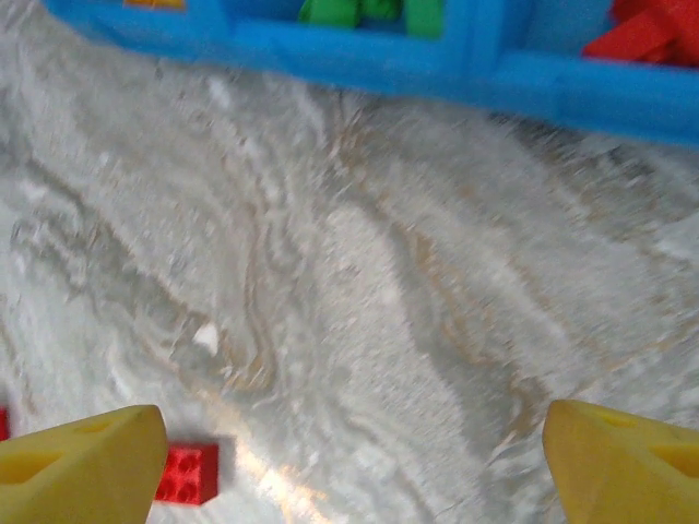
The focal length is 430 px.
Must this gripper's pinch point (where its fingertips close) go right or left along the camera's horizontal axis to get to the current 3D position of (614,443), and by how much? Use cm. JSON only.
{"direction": "right", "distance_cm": 4.3}

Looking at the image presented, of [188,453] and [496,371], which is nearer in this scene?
[496,371]

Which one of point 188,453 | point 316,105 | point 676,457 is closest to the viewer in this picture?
point 676,457

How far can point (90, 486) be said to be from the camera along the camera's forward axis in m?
0.069

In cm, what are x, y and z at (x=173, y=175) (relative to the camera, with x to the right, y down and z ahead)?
(-13.3, -6.5, 31.7)

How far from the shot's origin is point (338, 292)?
261 millimetres

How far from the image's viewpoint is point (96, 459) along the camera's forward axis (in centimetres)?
7.1

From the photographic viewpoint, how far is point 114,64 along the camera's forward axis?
357 mm

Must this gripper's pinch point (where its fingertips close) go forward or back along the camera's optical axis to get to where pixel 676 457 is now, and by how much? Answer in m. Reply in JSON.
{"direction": "back", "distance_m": 0.023}

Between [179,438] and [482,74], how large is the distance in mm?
281

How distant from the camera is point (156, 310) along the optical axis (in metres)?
0.303

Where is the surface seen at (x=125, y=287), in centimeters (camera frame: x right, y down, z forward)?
(-16.8, 1.9, 31.5)

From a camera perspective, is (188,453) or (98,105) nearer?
(188,453)

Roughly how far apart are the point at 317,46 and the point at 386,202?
0.095m

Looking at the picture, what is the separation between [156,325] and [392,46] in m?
0.238

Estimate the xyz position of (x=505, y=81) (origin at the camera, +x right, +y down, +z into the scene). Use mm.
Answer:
(70, -83, 193)

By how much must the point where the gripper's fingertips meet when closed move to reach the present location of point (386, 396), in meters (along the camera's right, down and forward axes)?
(0.019, 0.041, 0.149)

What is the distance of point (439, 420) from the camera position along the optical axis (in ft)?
0.757

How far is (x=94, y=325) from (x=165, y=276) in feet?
0.238

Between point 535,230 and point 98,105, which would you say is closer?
point 535,230

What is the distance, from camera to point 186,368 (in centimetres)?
28.7

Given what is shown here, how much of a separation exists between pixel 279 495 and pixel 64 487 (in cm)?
21.7

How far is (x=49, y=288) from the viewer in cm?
34.0

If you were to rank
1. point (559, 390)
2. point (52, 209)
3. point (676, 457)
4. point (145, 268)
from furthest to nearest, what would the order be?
1. point (52, 209)
2. point (145, 268)
3. point (559, 390)
4. point (676, 457)

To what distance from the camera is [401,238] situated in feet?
0.832

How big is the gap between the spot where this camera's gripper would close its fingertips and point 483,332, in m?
0.155

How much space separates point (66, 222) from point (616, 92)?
1.267ft
